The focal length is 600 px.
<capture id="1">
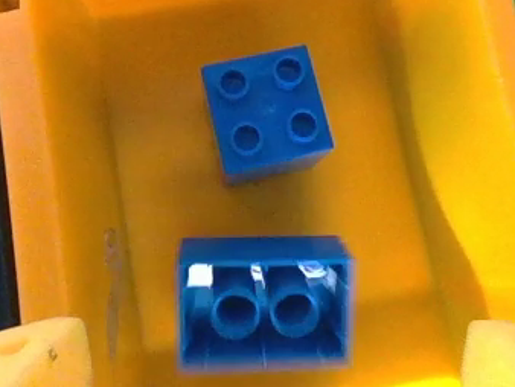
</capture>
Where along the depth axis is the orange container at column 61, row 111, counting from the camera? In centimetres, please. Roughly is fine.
14cm
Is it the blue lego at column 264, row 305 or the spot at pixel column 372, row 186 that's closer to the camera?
the blue lego at column 264, row 305
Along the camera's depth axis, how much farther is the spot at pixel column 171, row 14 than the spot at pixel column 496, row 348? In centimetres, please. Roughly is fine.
12cm
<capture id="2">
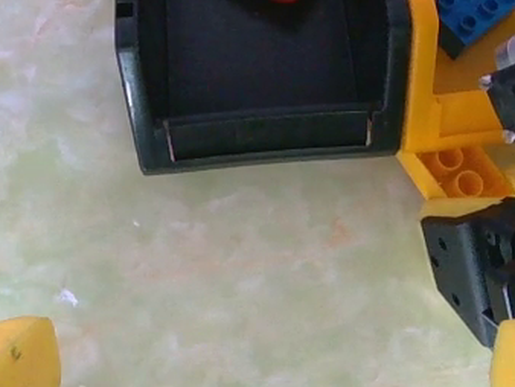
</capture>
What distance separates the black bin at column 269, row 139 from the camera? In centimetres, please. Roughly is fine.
27cm
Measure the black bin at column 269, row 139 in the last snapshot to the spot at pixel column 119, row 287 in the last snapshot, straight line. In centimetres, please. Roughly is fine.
10cm
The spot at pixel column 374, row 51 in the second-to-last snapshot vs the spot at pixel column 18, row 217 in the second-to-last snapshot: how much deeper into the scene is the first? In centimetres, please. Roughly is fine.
8cm
